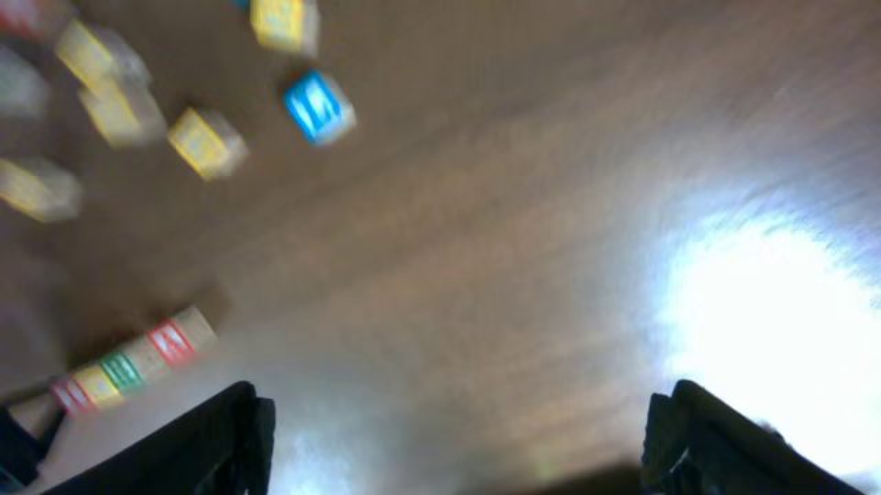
To be in line with the cube at (289, 26), the fingertips should slide ten centimetres left.
In the wrist camera view, aligning the jaws with the block at (320, 107) takes a move of eight centimetres left and three centimetres up.
The block at (320, 107) sits thirty-one centimetres from the camera.
